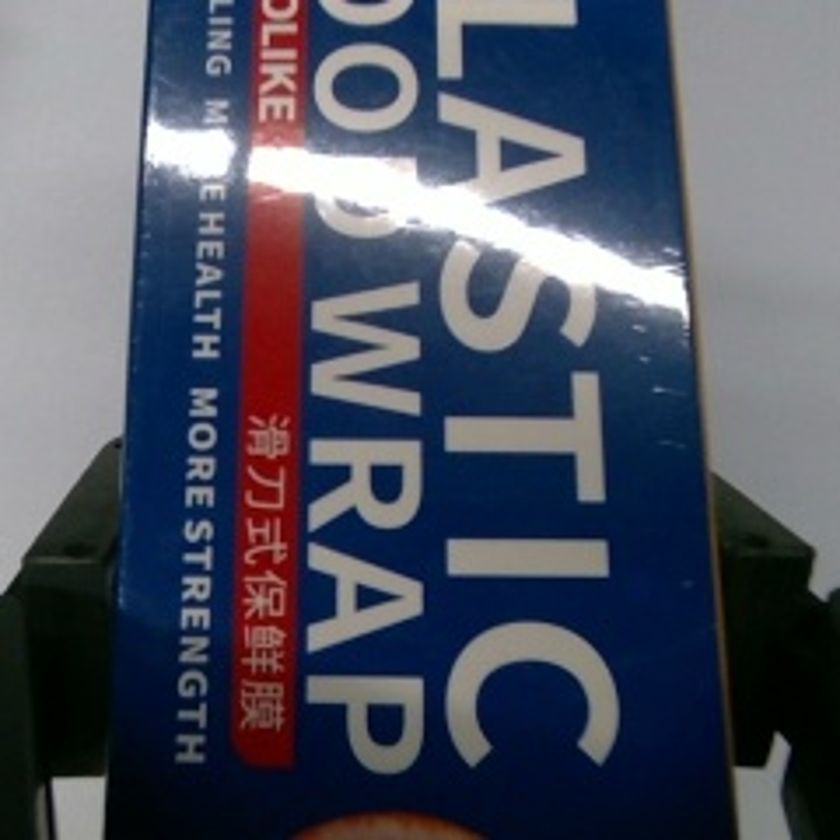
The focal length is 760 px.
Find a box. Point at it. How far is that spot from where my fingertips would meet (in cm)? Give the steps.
Where the fingertips would meet: at (377, 464), depth ~ 11.2 cm
Box: at (418, 635), depth ~ 6.6 cm
Ahead = object depth - fingertip depth = 6.6 - 11.2 = -4.6 cm
Right of the fingertips ~ 0.0 cm
Down from the fingertips ~ 1.2 cm
Total distance = sqrt(ahead**2 + right**2 + down**2) = sqrt((-4.6)**2 + 0.0**2 + 1.2**2) = 4.8 cm
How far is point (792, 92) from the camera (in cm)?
25.0
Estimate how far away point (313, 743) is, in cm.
6.5
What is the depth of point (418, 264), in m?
0.072
